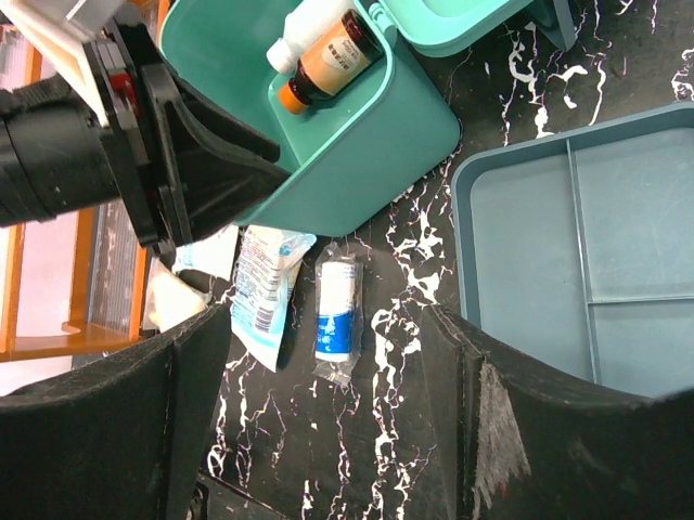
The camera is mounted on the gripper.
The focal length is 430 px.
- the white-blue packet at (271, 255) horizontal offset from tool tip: 0.058 m left.
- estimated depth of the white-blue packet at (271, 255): 0.390 m.
